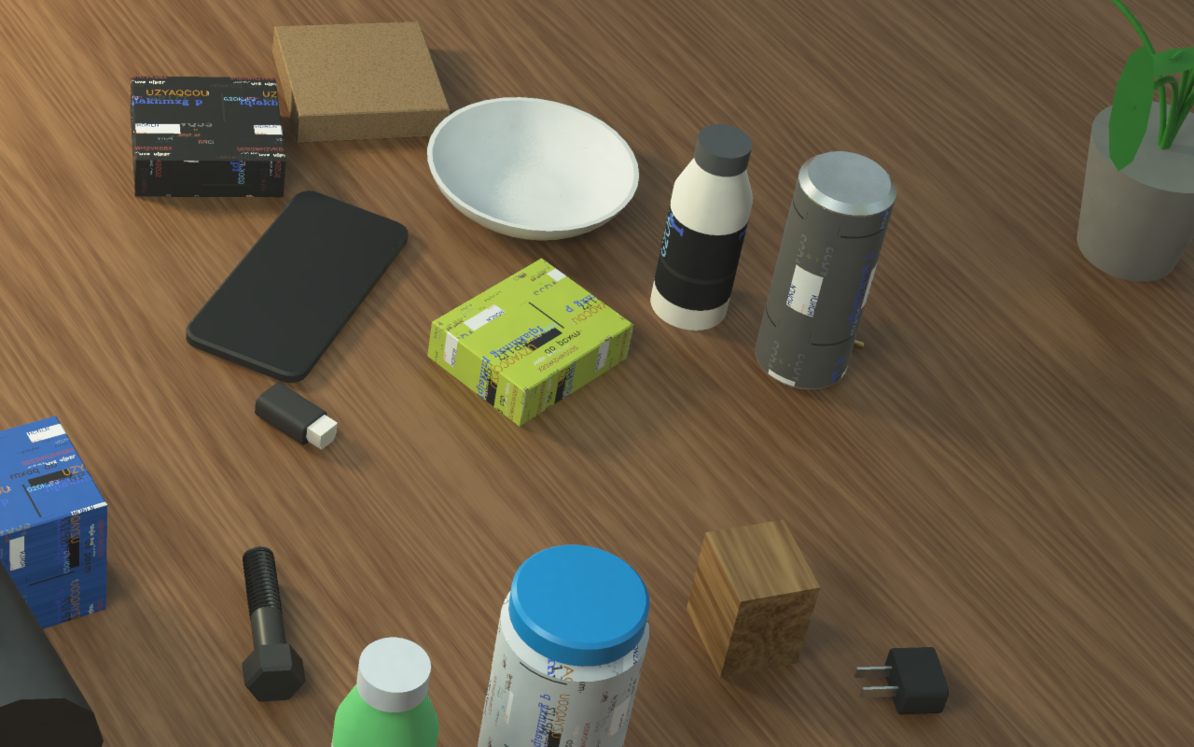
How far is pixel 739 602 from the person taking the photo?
1194 mm

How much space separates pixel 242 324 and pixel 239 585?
0.602 feet

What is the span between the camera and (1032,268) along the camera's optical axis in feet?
4.938

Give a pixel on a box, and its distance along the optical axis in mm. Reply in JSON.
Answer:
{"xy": [530, 341], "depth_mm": 1352}

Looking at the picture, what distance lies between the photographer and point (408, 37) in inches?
61.06

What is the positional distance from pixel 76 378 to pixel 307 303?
5.35 inches

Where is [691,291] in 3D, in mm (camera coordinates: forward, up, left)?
(1399, 46, -53)

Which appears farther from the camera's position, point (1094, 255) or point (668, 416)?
point (1094, 255)

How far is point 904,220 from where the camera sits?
152.1 centimetres

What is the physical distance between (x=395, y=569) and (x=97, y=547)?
157 millimetres

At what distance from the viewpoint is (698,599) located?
1244 millimetres

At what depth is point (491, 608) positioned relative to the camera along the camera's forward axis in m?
1.242

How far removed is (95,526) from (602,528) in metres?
0.271

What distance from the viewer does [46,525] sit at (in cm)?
114.4

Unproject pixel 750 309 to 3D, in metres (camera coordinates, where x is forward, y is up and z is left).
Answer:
(1.439, 0.037, -0.089)

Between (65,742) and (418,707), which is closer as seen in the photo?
(65,742)

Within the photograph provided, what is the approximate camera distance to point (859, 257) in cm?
132.7

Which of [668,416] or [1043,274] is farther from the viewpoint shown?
[1043,274]

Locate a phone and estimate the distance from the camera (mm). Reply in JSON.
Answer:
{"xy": [298, 287], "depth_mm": 1385}
